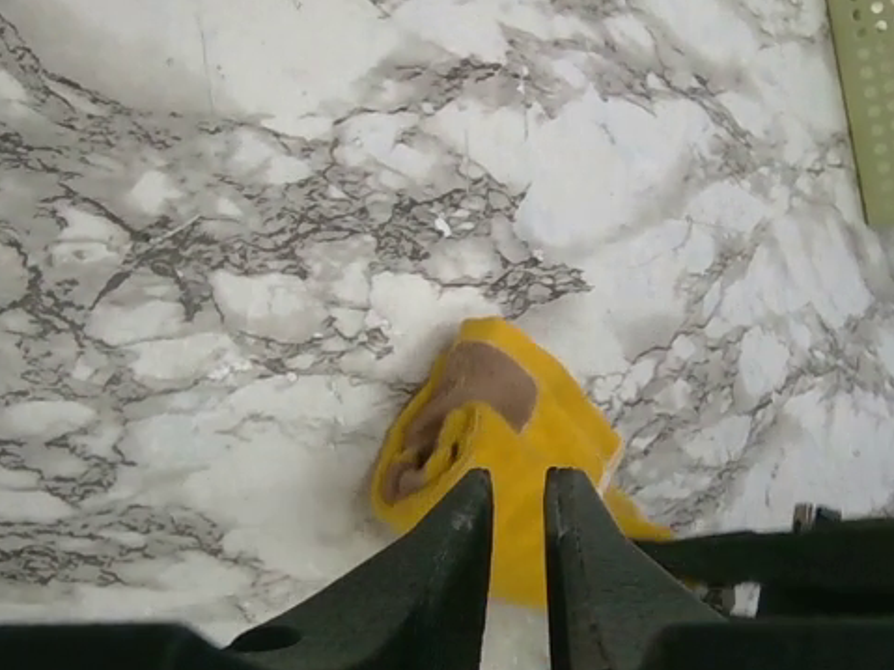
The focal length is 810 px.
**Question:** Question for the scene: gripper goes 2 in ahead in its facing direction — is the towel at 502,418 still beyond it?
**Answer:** yep

